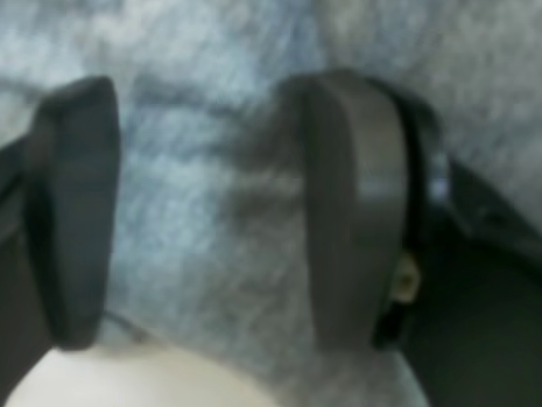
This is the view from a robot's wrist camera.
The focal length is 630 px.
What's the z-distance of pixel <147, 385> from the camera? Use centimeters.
13.1 cm.
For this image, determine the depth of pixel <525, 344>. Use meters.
Maybe 0.075 m.
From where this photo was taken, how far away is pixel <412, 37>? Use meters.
Looks like 0.105 m.
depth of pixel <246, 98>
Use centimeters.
Its depth is about 10.9 cm.
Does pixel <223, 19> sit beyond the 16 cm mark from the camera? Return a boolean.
False
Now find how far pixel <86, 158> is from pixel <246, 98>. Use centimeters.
Straight line: 3.0 cm.
